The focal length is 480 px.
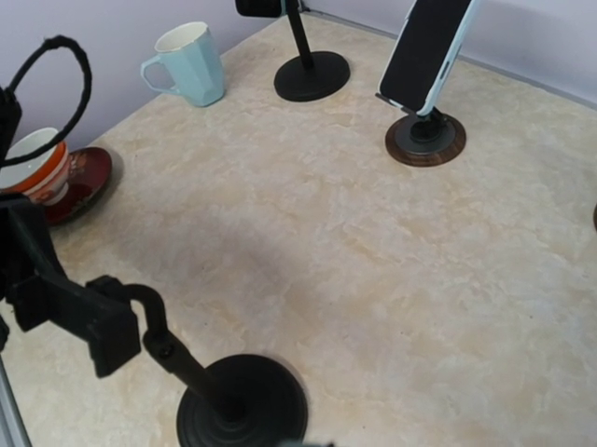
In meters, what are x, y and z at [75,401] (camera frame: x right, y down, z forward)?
(-0.217, 0.177, 0.431)

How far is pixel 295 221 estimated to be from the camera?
1.681ft

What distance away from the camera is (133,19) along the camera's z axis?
0.735m

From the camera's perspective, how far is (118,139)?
0.726 m

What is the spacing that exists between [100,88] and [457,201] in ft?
2.000

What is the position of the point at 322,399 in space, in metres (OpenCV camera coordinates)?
(0.023, 0.144, 0.376)

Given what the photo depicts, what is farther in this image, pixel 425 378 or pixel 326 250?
pixel 326 250

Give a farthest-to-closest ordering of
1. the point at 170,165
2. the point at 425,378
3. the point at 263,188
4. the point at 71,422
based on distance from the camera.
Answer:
the point at 170,165 > the point at 263,188 > the point at 71,422 > the point at 425,378

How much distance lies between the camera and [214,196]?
57.4 cm

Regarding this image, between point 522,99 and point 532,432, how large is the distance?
40.2cm

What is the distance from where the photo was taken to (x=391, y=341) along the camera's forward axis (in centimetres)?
39.4

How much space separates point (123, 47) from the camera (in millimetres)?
749

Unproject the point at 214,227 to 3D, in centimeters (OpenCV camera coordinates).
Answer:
(-9.1, 0.4, 53.8)

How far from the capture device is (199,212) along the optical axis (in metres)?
0.561

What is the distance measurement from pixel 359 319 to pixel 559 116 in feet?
1.131

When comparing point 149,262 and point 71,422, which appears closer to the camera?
point 71,422

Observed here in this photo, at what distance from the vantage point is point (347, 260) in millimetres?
461

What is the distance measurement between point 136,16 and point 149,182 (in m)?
0.317

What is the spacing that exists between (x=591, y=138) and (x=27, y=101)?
796 millimetres

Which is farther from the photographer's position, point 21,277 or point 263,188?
point 263,188

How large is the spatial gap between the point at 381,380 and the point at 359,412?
0.031 m

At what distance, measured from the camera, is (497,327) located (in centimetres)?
37.5

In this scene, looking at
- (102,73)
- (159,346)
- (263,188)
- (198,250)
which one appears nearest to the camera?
(159,346)
